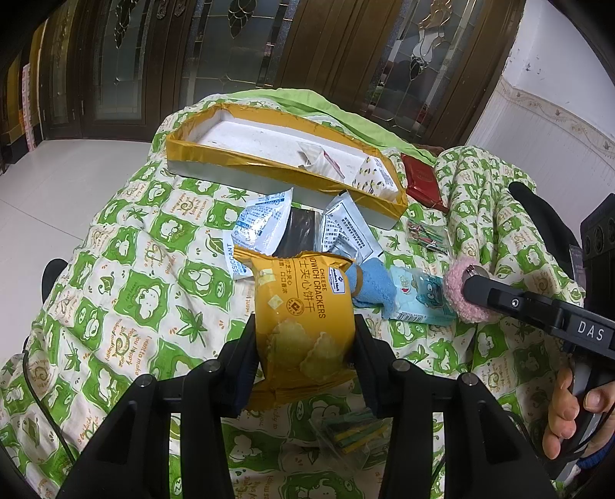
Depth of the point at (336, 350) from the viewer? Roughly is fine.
0.10 m
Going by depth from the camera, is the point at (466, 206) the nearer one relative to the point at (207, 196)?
no
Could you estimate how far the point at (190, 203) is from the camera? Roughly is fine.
0.22 m
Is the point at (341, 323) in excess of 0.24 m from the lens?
no
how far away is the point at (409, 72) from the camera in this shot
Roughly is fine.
0.77 m
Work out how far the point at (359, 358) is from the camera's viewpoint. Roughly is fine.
0.09 m
